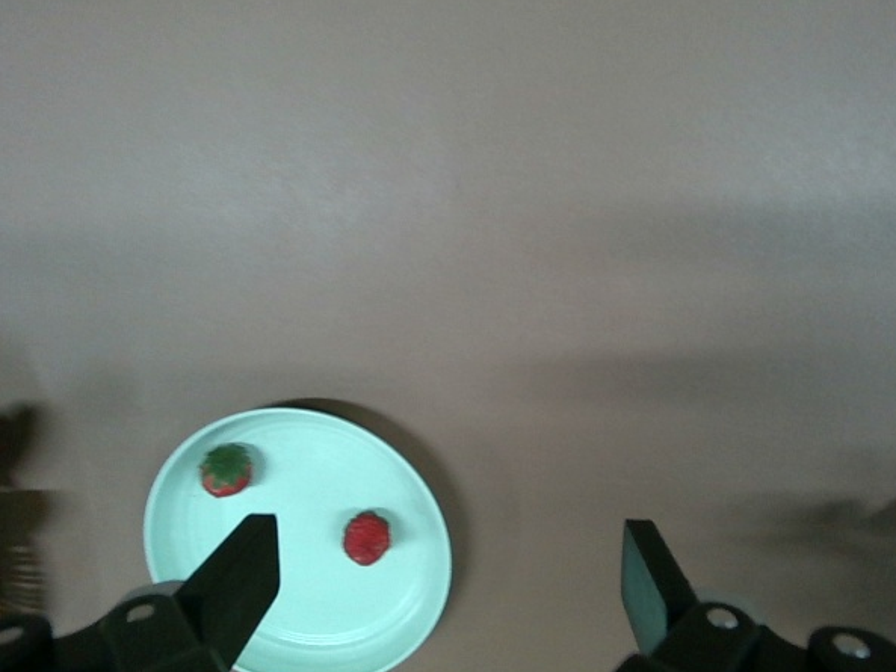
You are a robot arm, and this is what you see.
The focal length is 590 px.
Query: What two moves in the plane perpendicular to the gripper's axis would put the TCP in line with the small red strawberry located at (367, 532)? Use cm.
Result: Left: 6.5 cm / down: 8.1 cm
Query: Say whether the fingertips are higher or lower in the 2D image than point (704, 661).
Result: Higher
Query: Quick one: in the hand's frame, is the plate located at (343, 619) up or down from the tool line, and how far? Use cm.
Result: Down: 15.7 cm
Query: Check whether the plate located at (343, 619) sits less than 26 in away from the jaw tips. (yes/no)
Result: Yes
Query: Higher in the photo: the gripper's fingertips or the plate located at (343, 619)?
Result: The gripper's fingertips
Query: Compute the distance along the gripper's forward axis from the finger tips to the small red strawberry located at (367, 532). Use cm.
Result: Roughly 19.4 cm
